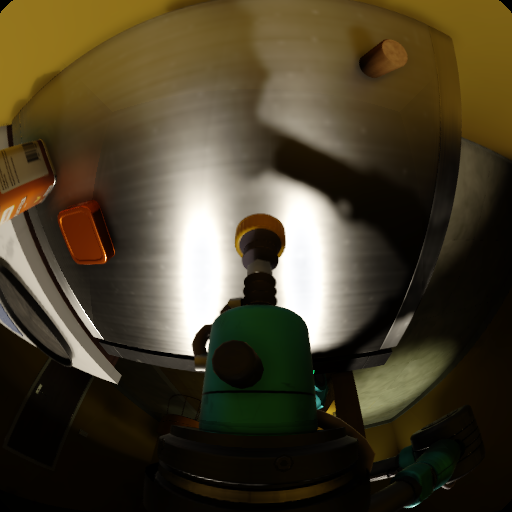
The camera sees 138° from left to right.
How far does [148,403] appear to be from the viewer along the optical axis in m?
3.115

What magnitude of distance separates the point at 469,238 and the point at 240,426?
1.920 meters

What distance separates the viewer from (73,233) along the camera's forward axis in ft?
0.631

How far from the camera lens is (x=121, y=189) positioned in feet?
0.597

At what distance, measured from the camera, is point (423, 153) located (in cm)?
14.2

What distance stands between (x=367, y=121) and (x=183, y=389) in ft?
10.327

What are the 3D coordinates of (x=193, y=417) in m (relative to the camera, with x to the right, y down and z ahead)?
(-1.217, 3.145, 3.187)

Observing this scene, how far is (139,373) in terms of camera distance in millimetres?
2310

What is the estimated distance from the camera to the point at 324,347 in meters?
0.285

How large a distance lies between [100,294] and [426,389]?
15.192ft

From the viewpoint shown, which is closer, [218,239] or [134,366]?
[218,239]

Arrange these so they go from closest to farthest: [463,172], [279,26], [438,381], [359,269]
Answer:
[279,26] → [359,269] → [463,172] → [438,381]

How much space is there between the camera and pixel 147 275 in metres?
0.236

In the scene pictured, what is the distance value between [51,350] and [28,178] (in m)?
0.597

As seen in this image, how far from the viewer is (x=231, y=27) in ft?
0.334

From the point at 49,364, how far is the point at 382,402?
16.369ft

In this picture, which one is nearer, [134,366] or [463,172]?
[463,172]

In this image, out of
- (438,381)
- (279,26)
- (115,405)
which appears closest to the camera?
(279,26)

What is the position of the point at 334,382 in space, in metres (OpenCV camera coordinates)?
(0.806, 1.299, 1.817)

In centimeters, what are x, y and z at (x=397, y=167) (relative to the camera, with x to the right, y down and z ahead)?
(13.0, -8.2, 15.4)

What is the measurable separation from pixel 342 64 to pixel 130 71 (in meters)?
0.188

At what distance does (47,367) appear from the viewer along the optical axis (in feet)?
4.866
